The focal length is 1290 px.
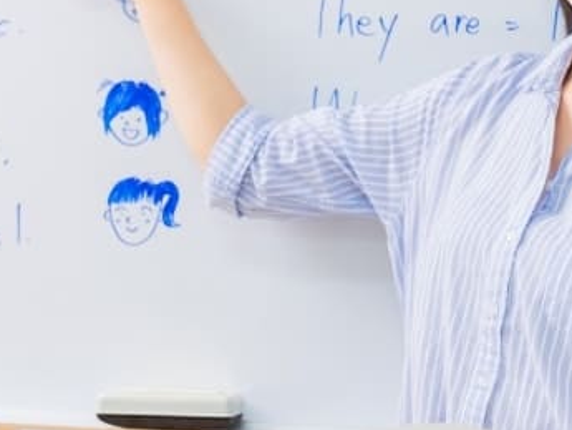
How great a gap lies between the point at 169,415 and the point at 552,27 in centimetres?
55

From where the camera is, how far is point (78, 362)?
4.58ft

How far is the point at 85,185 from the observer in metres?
1.38

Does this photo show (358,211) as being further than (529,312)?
Yes

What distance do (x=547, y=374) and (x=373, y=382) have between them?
1.08 ft

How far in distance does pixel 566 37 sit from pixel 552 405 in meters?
0.36

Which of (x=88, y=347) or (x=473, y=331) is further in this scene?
(x=88, y=347)

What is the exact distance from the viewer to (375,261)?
1333 mm

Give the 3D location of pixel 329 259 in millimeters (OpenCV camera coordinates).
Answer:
(45, 46, 1340)

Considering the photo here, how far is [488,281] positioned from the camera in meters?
1.07

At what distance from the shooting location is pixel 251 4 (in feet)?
4.37

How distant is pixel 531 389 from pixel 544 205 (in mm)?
151

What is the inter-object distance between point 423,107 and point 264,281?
10.5 inches

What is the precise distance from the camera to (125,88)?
4.46 feet

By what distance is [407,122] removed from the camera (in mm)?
1220

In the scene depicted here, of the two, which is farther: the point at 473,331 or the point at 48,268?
the point at 48,268

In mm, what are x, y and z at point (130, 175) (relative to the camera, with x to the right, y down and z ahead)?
(-163, -42, 1370)

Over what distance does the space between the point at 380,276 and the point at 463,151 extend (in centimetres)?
21

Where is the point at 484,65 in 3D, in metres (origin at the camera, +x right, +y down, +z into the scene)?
(0.19, -0.14, 1.22)

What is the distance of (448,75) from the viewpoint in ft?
4.02

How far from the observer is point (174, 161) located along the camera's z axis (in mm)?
1361
